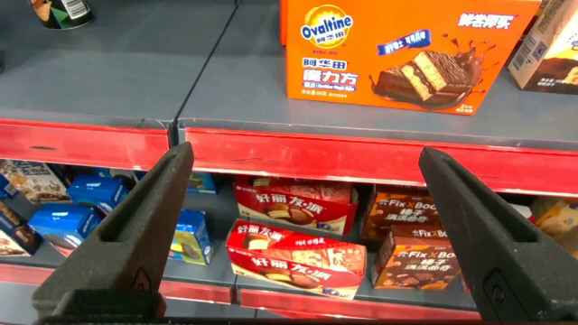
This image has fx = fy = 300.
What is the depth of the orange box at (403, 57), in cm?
22.7
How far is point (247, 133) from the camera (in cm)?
25.4
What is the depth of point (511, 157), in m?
0.239
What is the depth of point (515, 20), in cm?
19.9
